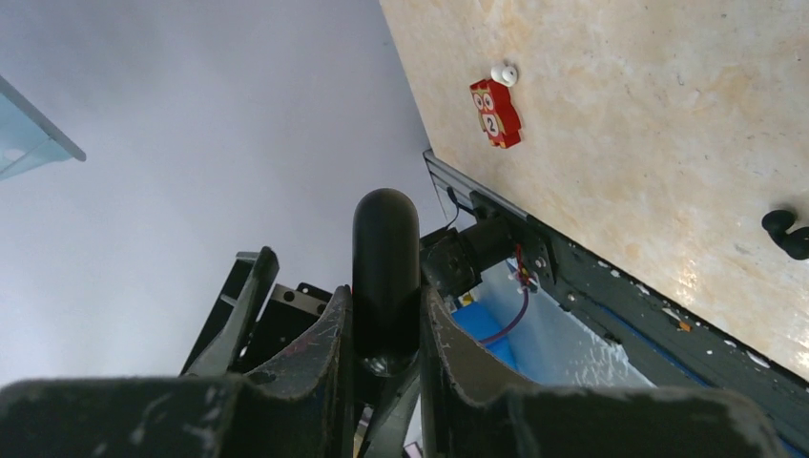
Tell me the actual length of the red owl toy. (Unit: millimeters) Format: JSON

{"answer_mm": 72}

How far is the red owl toy from me, looking through this camera? (Unit: millimeters) Format: JSON

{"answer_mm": 414}

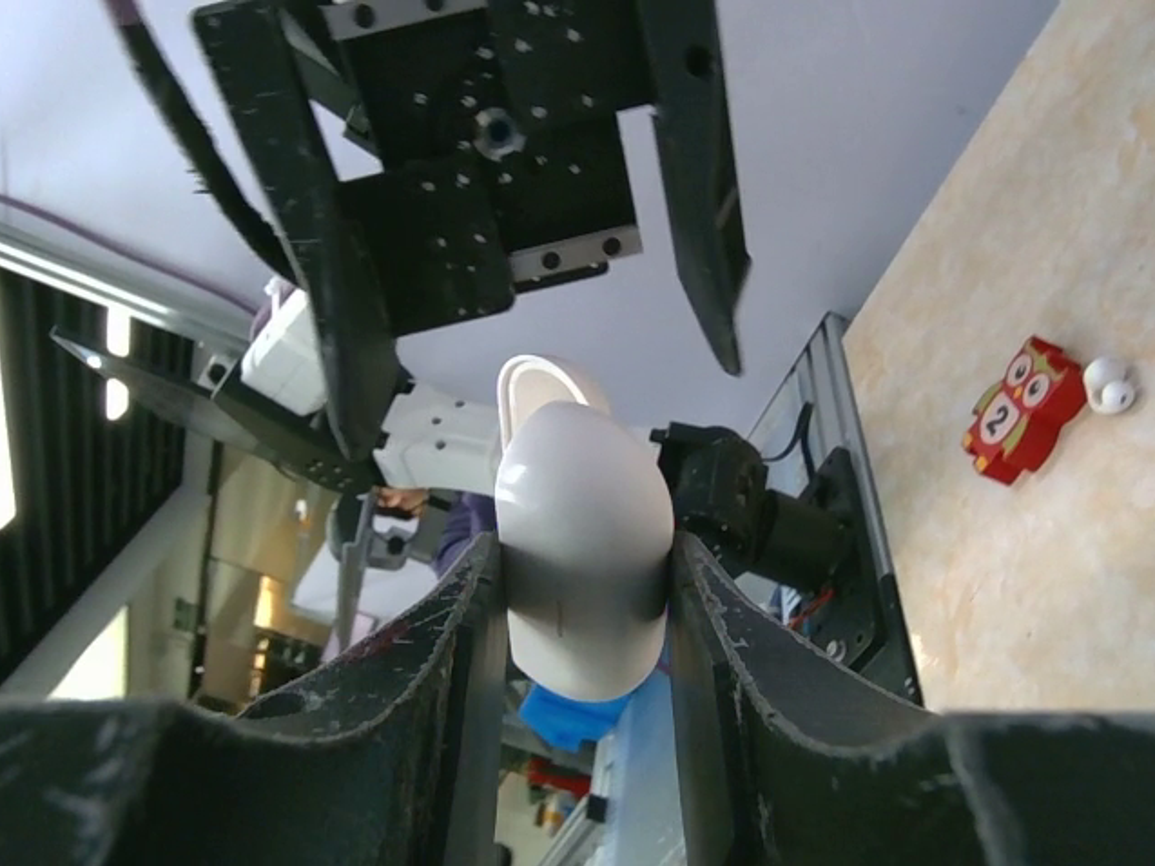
Tell me the actual length of the owl block. (Unit: millimeters) Format: JSON

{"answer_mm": 71}

How far is the earbud at (1108,388) from me, looking through this camera? (Unit: millimeters) Format: JSON

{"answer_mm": 351}

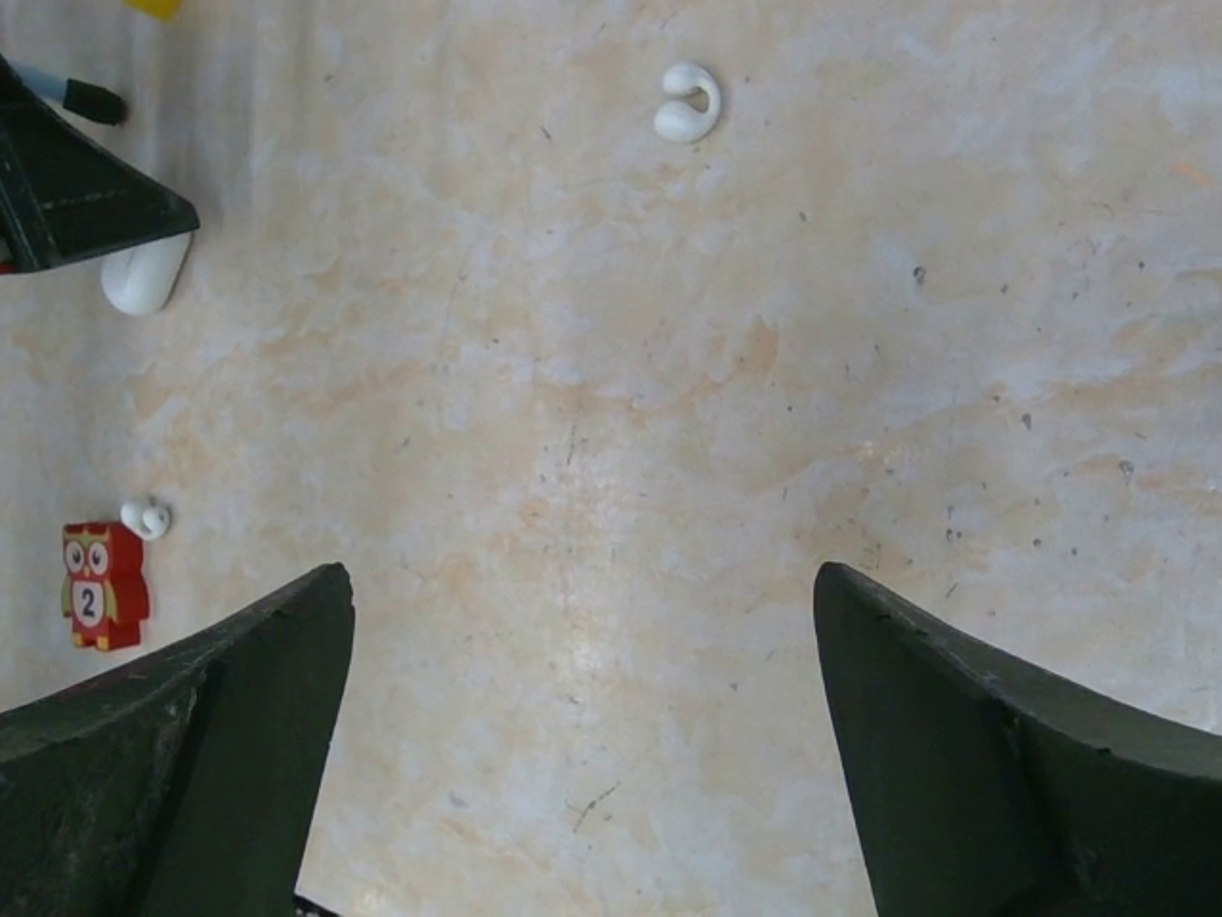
Tell me the actual length of the red owl block. (Unit: millimeters) Format: JSON

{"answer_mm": 71}

How far is the red owl block from me, looking through this camera? (Unit: millimeters) Format: JSON

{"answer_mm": 449}

